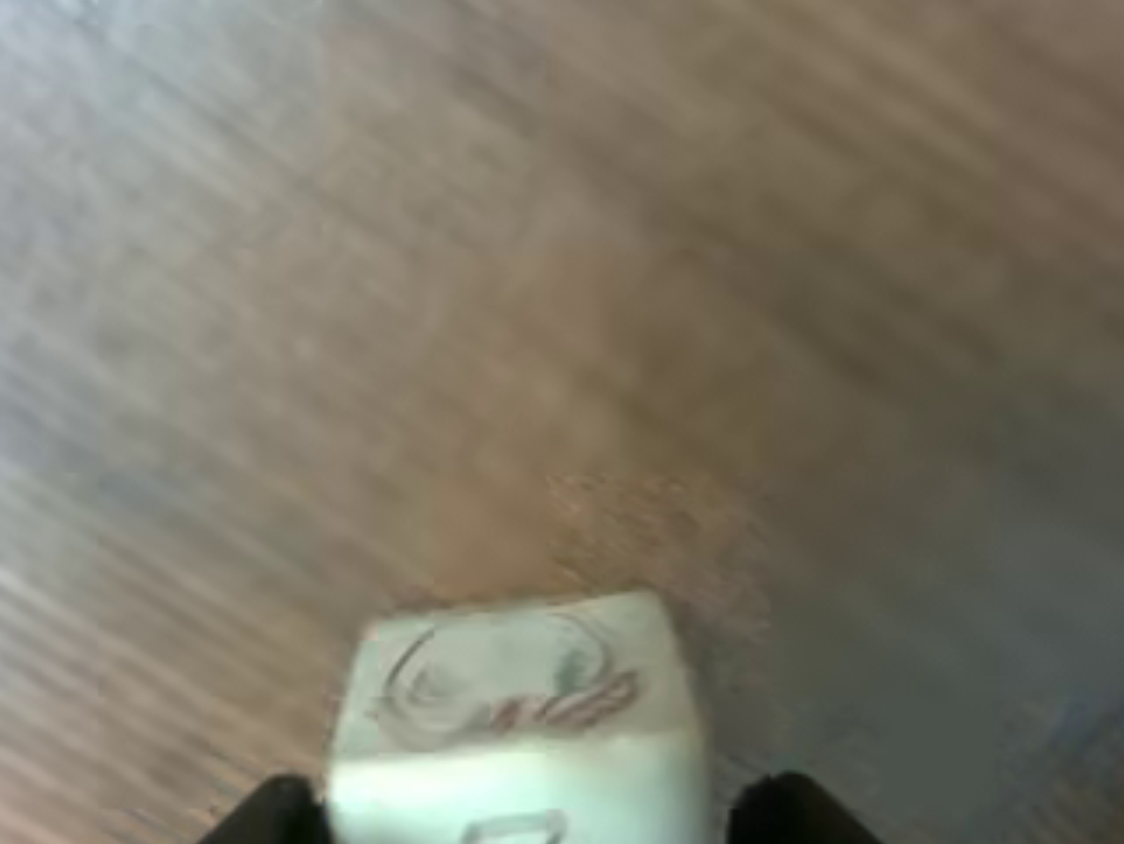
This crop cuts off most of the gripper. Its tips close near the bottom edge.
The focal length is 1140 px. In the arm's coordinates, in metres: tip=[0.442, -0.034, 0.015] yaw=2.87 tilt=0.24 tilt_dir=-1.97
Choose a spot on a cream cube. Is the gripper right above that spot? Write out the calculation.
Cream cube: pixel (519, 761)
Where the gripper would land: (540, 836)
Error right in the picture ~ -0.001 m
Error up in the picture ~ 0.011 m
Picture right, in the arm's axes = (cos(yaw), sin(yaw)) = (cos(2.87), sin(2.87)) = (-0.963, 0.268)
Picture up, in the arm's axes = (-sin(yaw), cos(yaw)) = (-0.268, -0.963)
Move = error right * picture right + error up * picture up = -0.001 * (-0.963, 0.268) + 0.011 * (-0.268, -0.963) = (-0.002, -0.011) m
Target = tip + move = (0.442, -0.034) + (-0.002, -0.011) = (0.440, -0.045) m
Distance to move = sqrt((-0.002)**2 + (-0.011)**2) = 0.011 m
Lined up (within 0.02 m)? 0.011 < 0.02, so yes
